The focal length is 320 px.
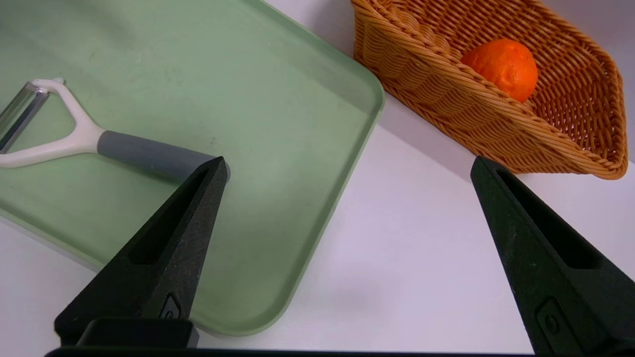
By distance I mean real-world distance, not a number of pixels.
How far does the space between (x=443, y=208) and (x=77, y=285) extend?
28.7 cm

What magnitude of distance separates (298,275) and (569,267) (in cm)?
17.6

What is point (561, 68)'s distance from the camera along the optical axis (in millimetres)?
372

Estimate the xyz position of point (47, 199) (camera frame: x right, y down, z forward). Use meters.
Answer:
(-0.169, 0.012, 0.198)

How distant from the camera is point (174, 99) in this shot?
10.00 inches

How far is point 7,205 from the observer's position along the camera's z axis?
0.626ft

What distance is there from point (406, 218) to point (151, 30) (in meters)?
0.273

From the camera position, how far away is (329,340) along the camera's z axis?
22.3 centimetres

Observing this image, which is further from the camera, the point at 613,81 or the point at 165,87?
the point at 613,81

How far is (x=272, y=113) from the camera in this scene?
280 mm

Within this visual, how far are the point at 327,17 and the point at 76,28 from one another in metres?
0.235

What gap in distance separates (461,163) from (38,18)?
38.8 cm

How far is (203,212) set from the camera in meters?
0.097

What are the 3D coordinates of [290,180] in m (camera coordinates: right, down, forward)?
(-0.023, 0.000, 0.260)

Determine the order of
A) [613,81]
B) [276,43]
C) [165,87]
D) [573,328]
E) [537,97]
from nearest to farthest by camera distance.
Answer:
1. [573,328]
2. [165,87]
3. [276,43]
4. [613,81]
5. [537,97]

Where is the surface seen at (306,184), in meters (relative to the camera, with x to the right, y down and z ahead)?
(-0.011, 0.003, 0.264)

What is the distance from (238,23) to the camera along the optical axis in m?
0.308

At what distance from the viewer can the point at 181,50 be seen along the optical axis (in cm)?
27.4

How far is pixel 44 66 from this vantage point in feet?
0.756

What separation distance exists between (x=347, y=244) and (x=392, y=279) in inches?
1.81

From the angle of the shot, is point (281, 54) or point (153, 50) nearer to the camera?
point (153, 50)

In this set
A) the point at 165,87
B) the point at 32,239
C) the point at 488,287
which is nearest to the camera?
the point at 32,239

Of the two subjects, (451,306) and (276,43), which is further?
(276,43)
